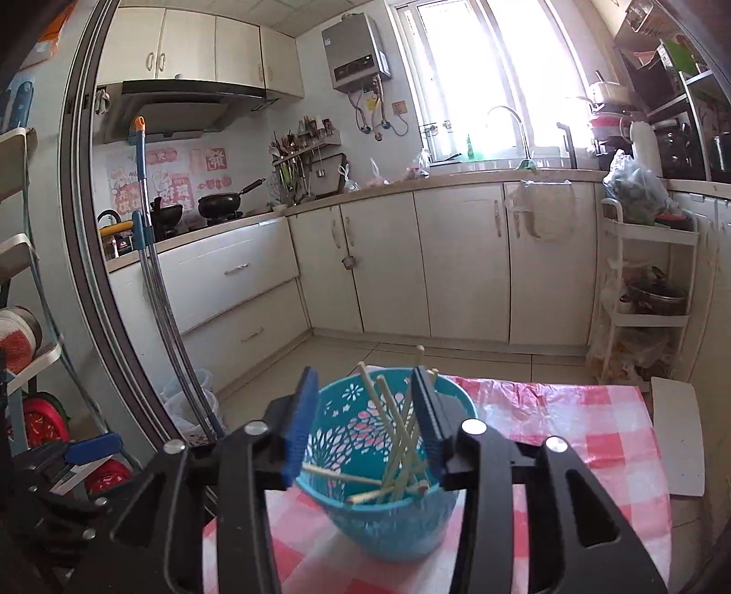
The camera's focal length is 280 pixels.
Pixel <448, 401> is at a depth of 3.7 inches.
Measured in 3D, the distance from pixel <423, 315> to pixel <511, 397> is 36.3 inches.
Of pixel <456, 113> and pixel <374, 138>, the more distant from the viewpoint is pixel <374, 138>.
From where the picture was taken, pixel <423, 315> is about 50.1 inches away.
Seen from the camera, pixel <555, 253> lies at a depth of 33.6 inches.
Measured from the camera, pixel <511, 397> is 14.1 inches away.
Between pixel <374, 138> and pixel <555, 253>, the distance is 50.0 inches.
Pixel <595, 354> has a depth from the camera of 29.2 inches.
